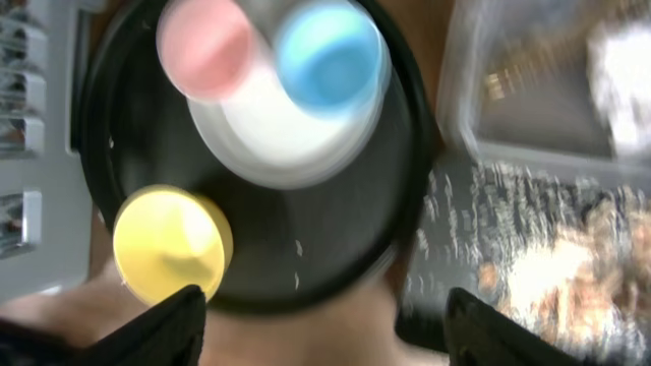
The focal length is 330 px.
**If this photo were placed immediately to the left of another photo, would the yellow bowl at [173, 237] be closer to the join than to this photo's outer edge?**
no

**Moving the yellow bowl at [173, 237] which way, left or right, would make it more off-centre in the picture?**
left

